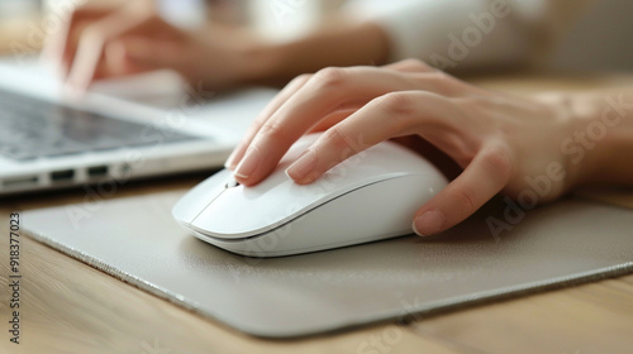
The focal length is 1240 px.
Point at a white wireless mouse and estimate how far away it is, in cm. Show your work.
Position in the image: (312, 207)
Edges: (180, 223), (446, 182)
Size in the image = sqrt((446 - 180)**2 + (223 - 182)**2) = 269 px
Actual size ~ 10.0 cm
Distance = focal length * actual size / size in the image = 1240 * 10.0 / 269 = 46.1 cm
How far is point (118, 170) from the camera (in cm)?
55.5
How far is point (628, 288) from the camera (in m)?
0.43
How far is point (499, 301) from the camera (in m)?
0.41
